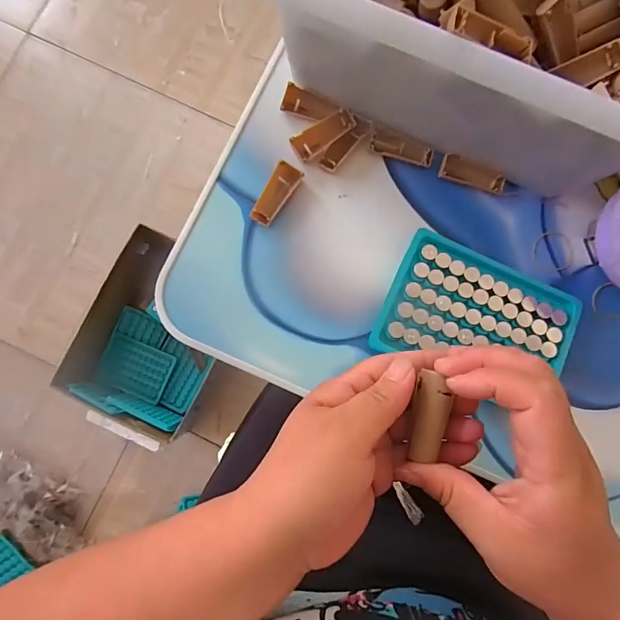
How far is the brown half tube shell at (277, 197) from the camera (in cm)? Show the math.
Endpoints: (293, 166), (259, 224)
Real size: about 5.1 cm
Size in the image = sqrt((293 - 259)^2 + (224 - 166)^2) = 67 px
Focal length: about 410 px
Depth = focal length * real size / size in the image = 410 * 5.1 / 67 = 31.2 cm
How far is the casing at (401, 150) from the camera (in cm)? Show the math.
Endpoints: (370, 139), (431, 159)
Real size: about 5.0 cm
Size in the image = sqrt((431 - 370)^2 + (159 - 139)^2) = 64 px
Depth = focal length * real size / size in the image = 410 * 5.0 / 64 = 32.0 cm
